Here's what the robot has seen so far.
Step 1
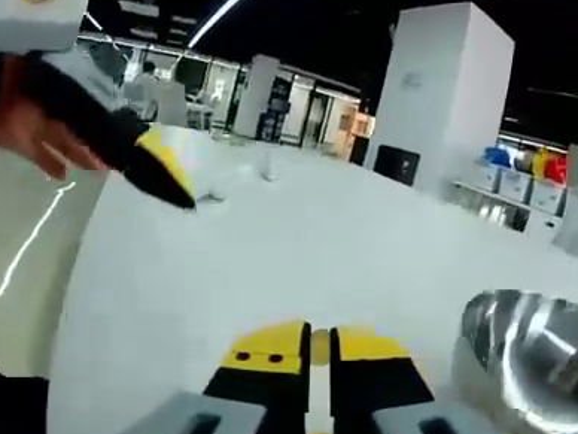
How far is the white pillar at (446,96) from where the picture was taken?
98.3 inches

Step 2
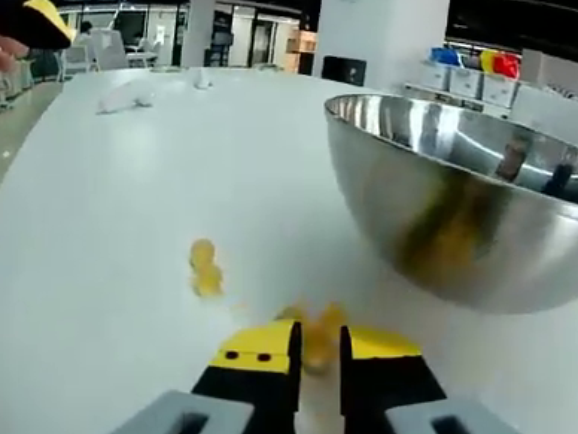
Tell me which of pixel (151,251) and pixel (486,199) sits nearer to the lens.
pixel (486,199)

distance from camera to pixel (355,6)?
100.1 inches

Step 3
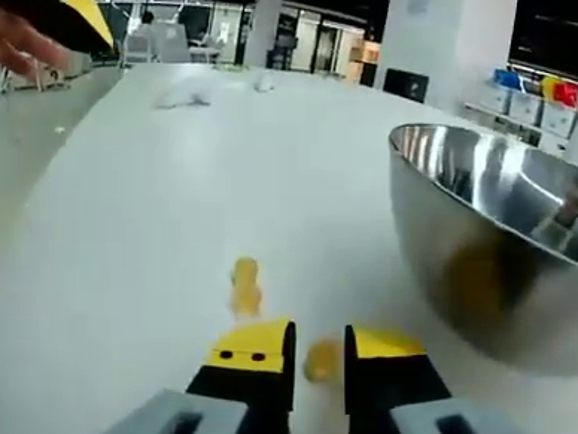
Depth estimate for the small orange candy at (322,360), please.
5.2 inches

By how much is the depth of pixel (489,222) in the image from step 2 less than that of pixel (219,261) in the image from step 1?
11.6 inches

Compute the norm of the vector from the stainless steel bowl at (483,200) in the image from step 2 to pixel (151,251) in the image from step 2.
6.8 inches

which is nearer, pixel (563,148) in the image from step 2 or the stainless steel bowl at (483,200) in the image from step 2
the stainless steel bowl at (483,200) in the image from step 2

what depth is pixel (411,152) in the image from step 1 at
106.4 inches

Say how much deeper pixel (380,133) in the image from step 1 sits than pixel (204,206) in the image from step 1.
106.7 inches

